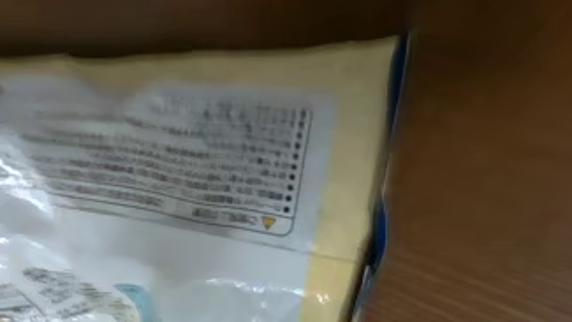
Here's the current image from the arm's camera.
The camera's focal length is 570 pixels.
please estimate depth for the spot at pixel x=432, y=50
16.4 centimetres.
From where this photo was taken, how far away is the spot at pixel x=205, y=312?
18.1 centimetres.
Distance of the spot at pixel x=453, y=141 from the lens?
16.4 centimetres.
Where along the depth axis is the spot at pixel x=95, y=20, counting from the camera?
20.7 centimetres.
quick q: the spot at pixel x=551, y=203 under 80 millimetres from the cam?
No.
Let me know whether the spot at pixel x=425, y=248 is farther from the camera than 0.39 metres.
No.
